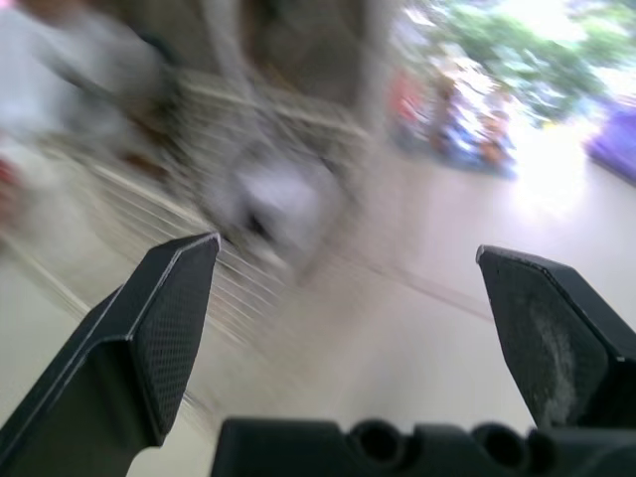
Is point (511, 326) or point (608, 460) the nearer one?
point (608, 460)

From the camera, how far is point (598, 409)? Give it in centimetres. Digits only.
6.1

Figure out whether point (508, 336) or point (496, 426) is nearer the camera.
point (496, 426)

need distance point (608, 460) to point (508, 336)
Give it in centimetres. Digits only.
3.9

